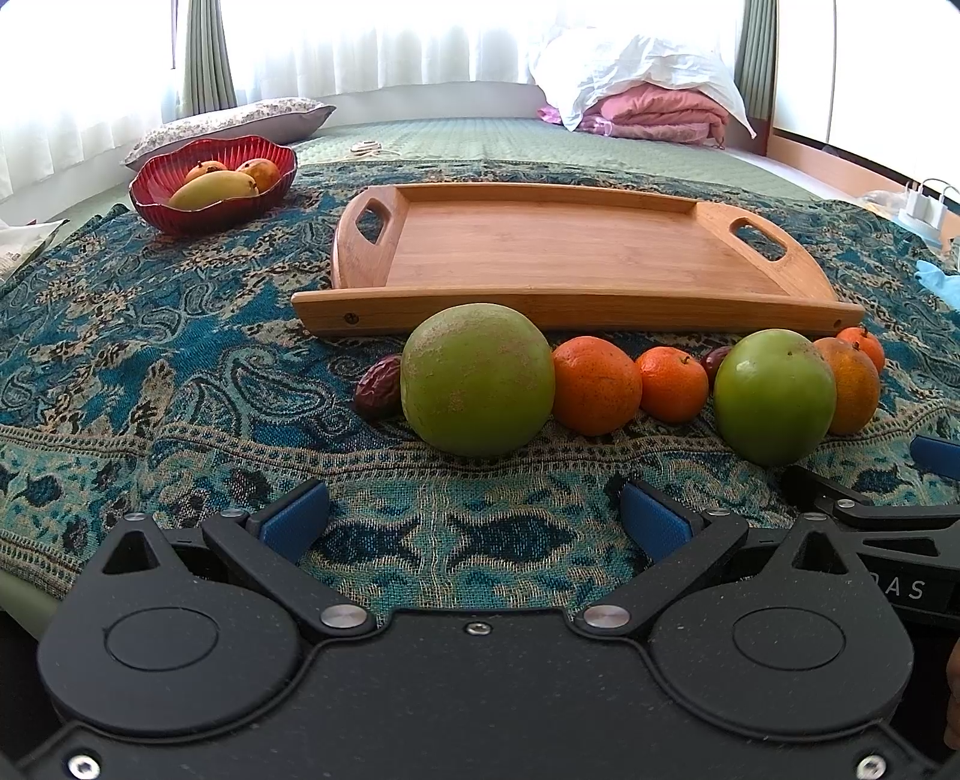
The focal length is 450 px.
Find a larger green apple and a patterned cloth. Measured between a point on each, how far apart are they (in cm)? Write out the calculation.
Larger green apple: pixel (477, 378), depth ≈ 14.2 cm
Patterned cloth: pixel (150, 360), depth ≈ 19.7 cm
Difference in the image plane ≈ 17.8 cm
Depth difference = 19.7 - 14.2 = 5.5 cm
Total distance = √(difference in the image plane² + depth difference²) = √(17.8² + 5.5²) = 18.6 cm
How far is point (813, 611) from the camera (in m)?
0.050
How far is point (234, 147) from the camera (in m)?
0.503
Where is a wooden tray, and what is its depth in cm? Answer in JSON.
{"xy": [558, 252], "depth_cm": 31.1}
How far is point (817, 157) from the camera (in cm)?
107.6
